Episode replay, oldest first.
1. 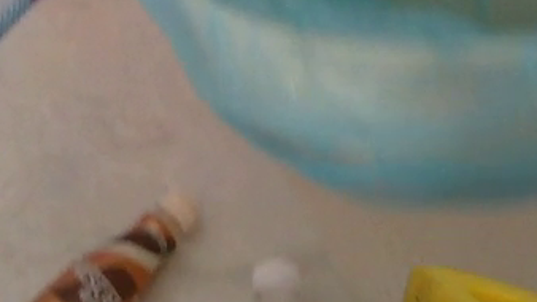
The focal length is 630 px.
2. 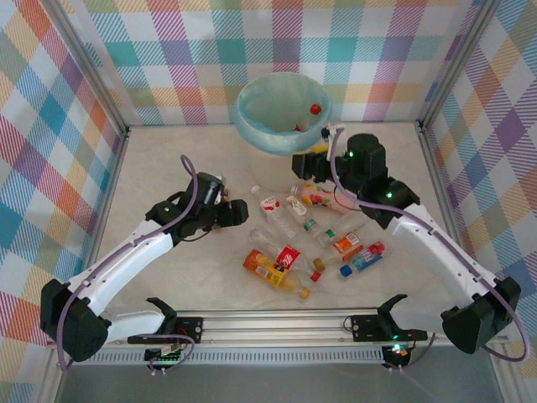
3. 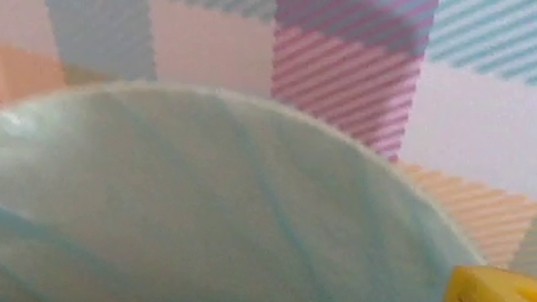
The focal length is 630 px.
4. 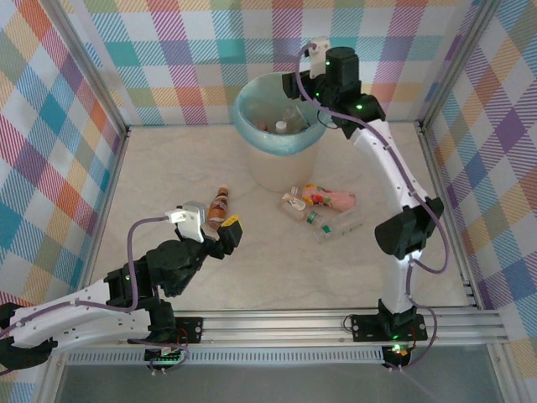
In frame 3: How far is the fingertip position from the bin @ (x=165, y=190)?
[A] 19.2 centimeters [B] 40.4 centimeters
A
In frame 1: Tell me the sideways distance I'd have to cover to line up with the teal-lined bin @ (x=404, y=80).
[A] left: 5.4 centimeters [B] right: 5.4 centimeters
B
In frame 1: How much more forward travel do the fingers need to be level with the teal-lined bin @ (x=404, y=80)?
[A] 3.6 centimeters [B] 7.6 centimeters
B
